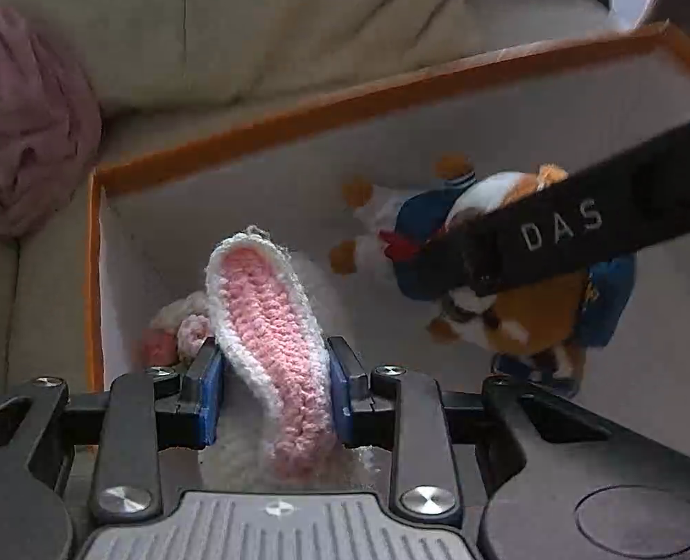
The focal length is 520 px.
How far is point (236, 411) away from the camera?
0.394 feet

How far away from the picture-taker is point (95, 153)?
0.365 meters

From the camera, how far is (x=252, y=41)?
34.5 cm

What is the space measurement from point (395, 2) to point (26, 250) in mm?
350

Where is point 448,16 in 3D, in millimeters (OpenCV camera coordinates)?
(87, -205, 366)

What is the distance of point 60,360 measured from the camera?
29.2 cm

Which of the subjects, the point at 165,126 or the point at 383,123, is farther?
the point at 165,126

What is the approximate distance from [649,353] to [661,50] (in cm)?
15.1

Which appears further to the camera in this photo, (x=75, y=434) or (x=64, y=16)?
(x=64, y=16)

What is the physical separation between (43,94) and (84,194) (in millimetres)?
85

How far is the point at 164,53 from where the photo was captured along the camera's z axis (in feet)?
1.119

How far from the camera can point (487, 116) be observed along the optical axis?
0.745ft

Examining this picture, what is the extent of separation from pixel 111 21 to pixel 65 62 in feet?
0.160

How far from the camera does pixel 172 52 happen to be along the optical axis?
342 millimetres

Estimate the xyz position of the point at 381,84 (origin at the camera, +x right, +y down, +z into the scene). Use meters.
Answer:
(0.017, -0.081, 0.205)

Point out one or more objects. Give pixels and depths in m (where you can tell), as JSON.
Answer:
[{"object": "dog", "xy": [539, 320]}, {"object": "open orange box", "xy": [345, 110], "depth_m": 0.207}, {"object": "white crocheted bunny", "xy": [272, 318]}]

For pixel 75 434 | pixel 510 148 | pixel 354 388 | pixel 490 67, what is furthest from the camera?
pixel 510 148

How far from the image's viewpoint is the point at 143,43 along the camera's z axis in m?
0.337
